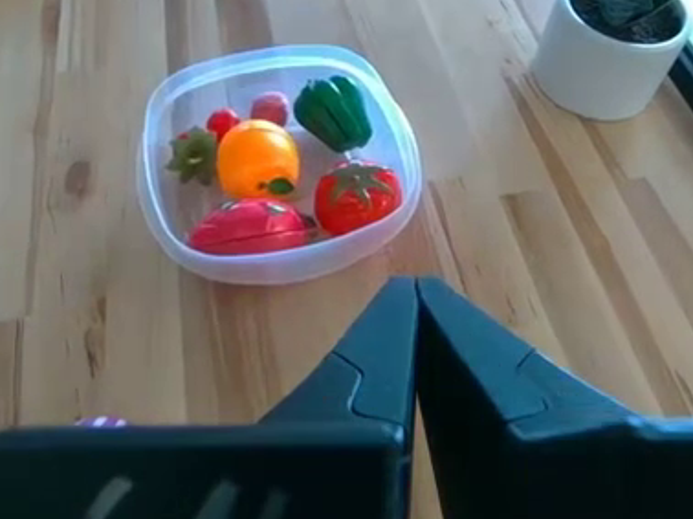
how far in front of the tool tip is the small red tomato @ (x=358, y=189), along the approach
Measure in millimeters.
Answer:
257 mm.
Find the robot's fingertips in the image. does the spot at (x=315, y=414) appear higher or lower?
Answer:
Lower.
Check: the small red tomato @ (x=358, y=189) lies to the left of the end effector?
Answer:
Yep.
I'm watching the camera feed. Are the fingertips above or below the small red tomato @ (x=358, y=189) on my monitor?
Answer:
Below.
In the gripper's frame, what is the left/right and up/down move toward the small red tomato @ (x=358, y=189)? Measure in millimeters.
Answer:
Left: 11 mm; down: 69 mm.
